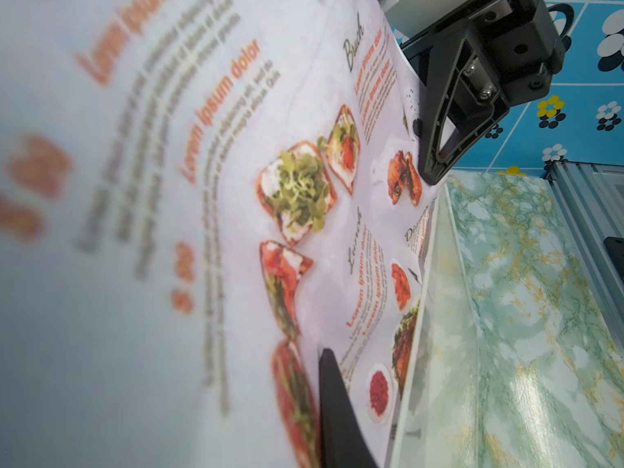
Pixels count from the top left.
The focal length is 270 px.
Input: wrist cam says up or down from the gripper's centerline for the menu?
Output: Up, toward the menu.
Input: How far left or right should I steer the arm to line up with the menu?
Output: 2.8 cm to the left to line up with the menu.
